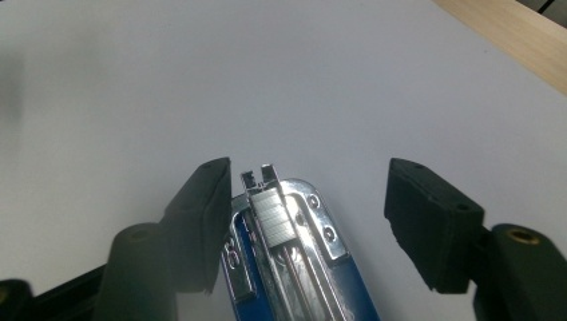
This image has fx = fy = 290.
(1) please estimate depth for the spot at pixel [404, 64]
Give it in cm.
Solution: Close to 21.5cm.
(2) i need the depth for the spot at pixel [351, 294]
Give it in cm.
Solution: Roughly 12.2cm from the viewpoint.
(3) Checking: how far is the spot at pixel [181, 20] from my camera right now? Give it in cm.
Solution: About 27.1cm.
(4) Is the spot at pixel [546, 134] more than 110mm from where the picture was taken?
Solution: Yes.
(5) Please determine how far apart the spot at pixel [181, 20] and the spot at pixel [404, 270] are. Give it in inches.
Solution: 10.8in or so.
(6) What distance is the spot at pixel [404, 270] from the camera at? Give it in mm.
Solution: Somewhere near 136mm.
